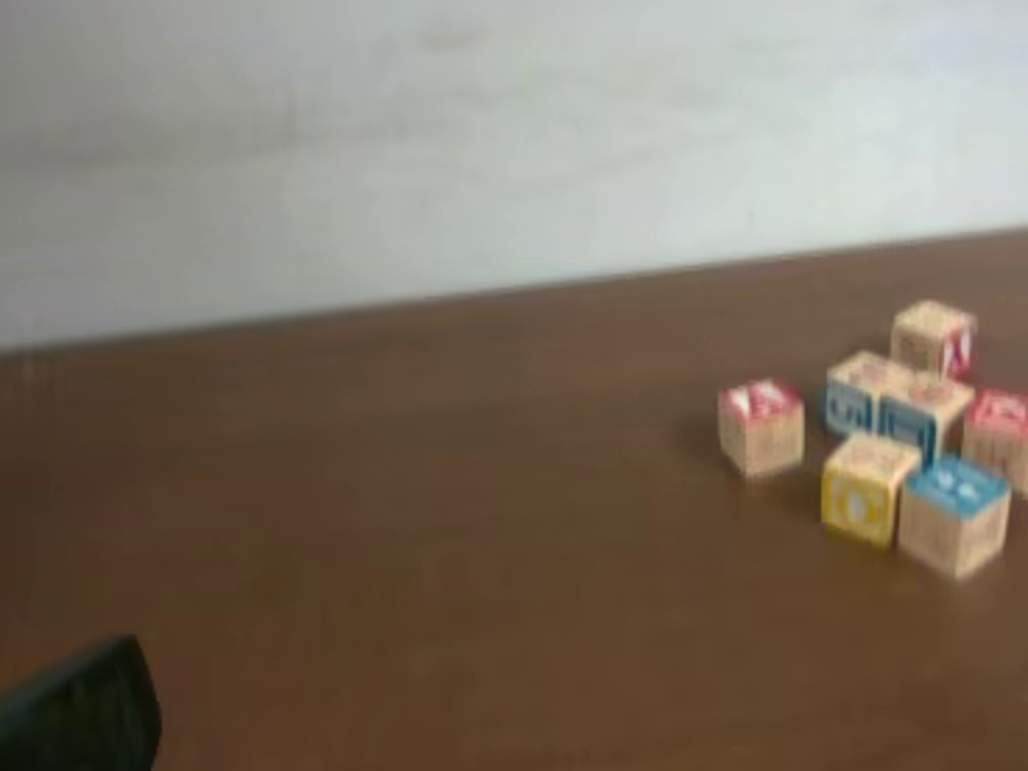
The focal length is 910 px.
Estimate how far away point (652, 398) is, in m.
0.497
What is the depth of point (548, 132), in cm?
60.0
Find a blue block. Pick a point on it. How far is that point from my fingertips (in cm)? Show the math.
Where the fingertips would meet: at (596, 676), depth ~ 9.5 cm
Blue block: at (953, 484), depth ~ 35.7 cm
Ahead = object depth - fingertip depth = 35.7 - 9.5 = 26.2 cm
Right of the fingertips ~ 13.8 cm
Down from the fingertips ~ 1.7 cm
Straight-line distance = sqrt(ahead**2 + right**2 + down**2) = sqrt(26.2**2 + 13.8**2 + 1.7**2) = 29.7 cm
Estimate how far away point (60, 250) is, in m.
0.614
